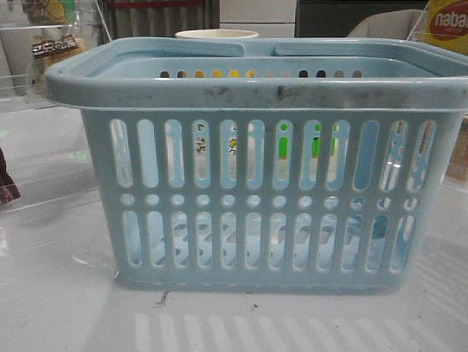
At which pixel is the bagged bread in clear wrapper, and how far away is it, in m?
(48, 51), 0.543 m
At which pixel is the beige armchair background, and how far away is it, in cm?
(403, 25), 163.0 cm
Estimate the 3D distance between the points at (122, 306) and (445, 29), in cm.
58.1
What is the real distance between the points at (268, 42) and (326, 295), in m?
0.273
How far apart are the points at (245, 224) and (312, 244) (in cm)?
5.5
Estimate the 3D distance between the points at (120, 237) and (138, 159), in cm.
7.3
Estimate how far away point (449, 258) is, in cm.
40.3
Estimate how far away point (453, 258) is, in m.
0.402
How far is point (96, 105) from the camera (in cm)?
26.7
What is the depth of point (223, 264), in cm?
34.7
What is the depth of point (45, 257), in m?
0.410
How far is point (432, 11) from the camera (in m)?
0.628
